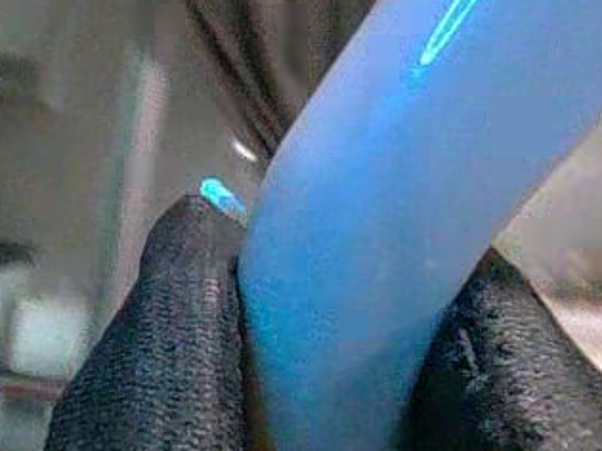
### distance from camera to the spot at pixel (394, 310) (cm)?
7.0 centimetres

### What depth would a depth sensor at the camera report for the spot at pixel (534, 31) (cm)?
6.5 centimetres

### What's the depth of the spot at pixel (440, 85) in this frame (cm)?
6.7 centimetres

### depth from camera for the spot at pixel (547, 54)
I need it in cm.
6.6 centimetres

### How much is the distance from the spot at pixel (440, 85) to the spot at pixel (354, 249) (cm)?
1.6 centimetres

